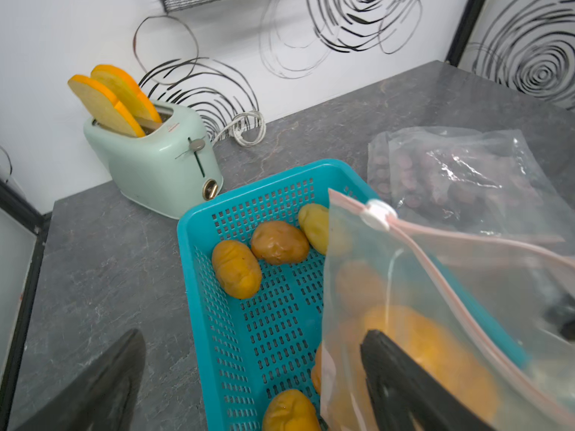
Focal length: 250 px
What would the yellow-orange potato located at (280,244) measure tip to tip? (in cm) No need to be exact.
8

